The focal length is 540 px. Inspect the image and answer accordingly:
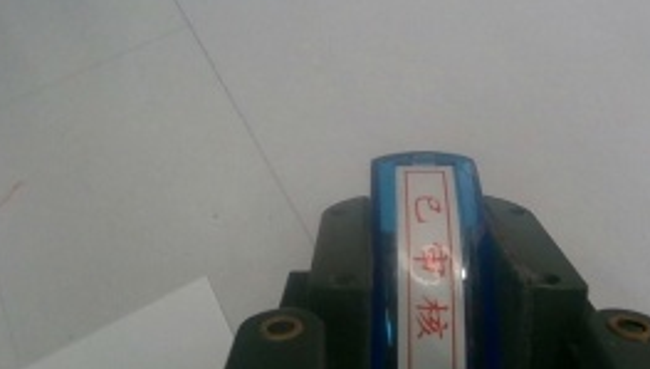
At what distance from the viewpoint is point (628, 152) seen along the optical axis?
0.562 feet

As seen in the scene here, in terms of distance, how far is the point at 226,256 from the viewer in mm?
170

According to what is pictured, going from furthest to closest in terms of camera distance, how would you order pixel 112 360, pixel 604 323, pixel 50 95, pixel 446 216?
pixel 50 95 → pixel 112 360 → pixel 446 216 → pixel 604 323

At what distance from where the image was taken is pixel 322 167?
18.2 centimetres

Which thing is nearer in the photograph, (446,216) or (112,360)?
(446,216)

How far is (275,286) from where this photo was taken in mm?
164

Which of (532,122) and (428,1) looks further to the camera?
(428,1)

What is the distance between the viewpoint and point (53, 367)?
0.523 ft

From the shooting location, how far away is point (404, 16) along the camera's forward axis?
212 mm

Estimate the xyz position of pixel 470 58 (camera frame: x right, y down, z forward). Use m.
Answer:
(0.054, -0.047, 0.198)

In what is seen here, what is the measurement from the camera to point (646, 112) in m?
0.178

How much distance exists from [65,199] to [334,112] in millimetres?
95

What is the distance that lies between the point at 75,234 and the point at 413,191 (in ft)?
0.427

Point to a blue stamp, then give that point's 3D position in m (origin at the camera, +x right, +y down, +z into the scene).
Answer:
(431, 288), at (0.017, 0.017, 0.086)

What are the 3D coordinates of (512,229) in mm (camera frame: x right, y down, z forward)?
(32, 7, 88)

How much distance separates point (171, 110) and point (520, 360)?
0.528ft

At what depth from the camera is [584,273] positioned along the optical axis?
0.503ft
